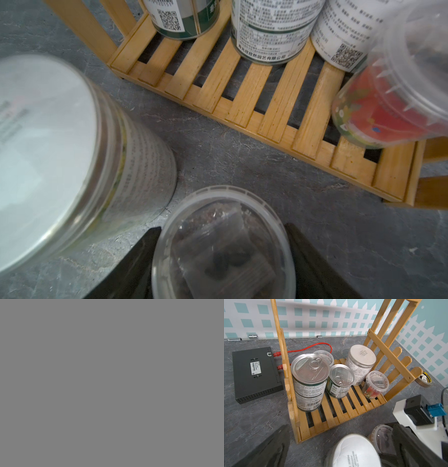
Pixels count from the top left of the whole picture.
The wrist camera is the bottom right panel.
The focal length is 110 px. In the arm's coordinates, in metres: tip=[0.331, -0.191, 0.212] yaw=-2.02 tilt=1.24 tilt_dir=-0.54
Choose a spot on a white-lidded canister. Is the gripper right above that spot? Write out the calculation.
White-lidded canister: at (361, 356)
Spot straight below the gripper: (318, 459)
Gap right in the image ≈ 0.083 m
Gap up in the image ≈ 0.210 m
Image right, in the arm's axes = (cos(yaw), sin(yaw)) = (cos(-2.02), sin(-2.02)) = (-0.434, -0.901)
Image up, in the arm's axes = (-sin(yaw), cos(yaw)) = (0.901, -0.434)
Move = gap right × image right + gap up × image up = 0.083 × (-0.434, -0.901) + 0.210 × (0.901, -0.434) = (0.153, -0.166) m
Goal = tip + move = (0.331, -0.191) + (0.153, -0.166) = (0.484, -0.357) m
Length of the move = √(0.153² + (-0.166)²) = 0.226 m
Lined up (within 0.02 m)? 0.226 ≥ 0.02, so no
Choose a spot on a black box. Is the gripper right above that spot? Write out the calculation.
Black box: at (255, 373)
Spot straight below the gripper: (318, 459)
Gap right in the image ≈ -0.199 m
Gap up in the image ≈ 0.171 m
Image right, in the arm's axes = (cos(yaw), sin(yaw)) = (cos(-2.02), sin(-2.02)) = (-0.434, -0.901)
Image up, in the arm's axes = (-sin(yaw), cos(yaw)) = (0.901, -0.434)
Move = gap right × image right + gap up × image up = -0.199 × (-0.434, -0.901) + 0.171 × (0.901, -0.434) = (0.240, 0.105) m
Goal = tip + move = (0.331, -0.191) + (0.240, 0.105) = (0.571, -0.086) m
Length of the move = √(0.240² + 0.105²) = 0.262 m
Lined up (within 0.02 m)? 0.262 ≥ 0.02, so no
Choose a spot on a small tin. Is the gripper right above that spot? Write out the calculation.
Small tin: at (341, 376)
Spot straight below the gripper: (318, 459)
Gap right in the image ≈ 0.033 m
Gap up in the image ≈ 0.166 m
Image right, in the arm's axes = (cos(yaw), sin(yaw)) = (cos(-2.02), sin(-2.02)) = (-0.434, -0.901)
Image up, in the arm's axes = (-sin(yaw), cos(yaw)) = (0.901, -0.434)
Move = gap right × image right + gap up × image up = 0.033 × (-0.434, -0.901) + 0.166 × (0.901, -0.434) = (0.135, -0.102) m
Goal = tip + move = (0.331, -0.191) + (0.135, -0.102) = (0.466, -0.293) m
Length of the move = √(0.135² + (-0.102)²) = 0.169 m
Lined up (within 0.02 m)? 0.169 ≥ 0.02, so no
